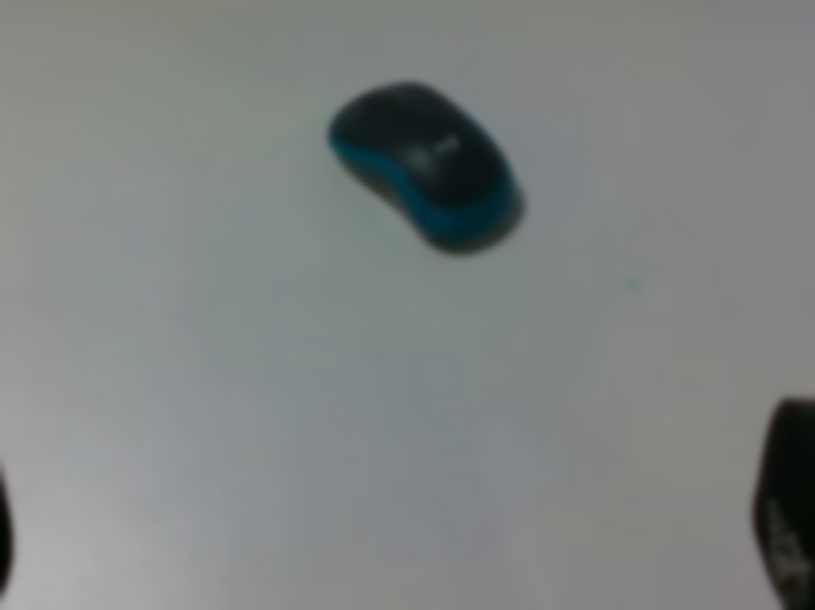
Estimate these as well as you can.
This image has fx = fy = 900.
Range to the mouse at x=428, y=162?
39.0 cm
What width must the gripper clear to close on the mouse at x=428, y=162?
5.2 cm
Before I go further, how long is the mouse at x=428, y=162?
8.9 cm
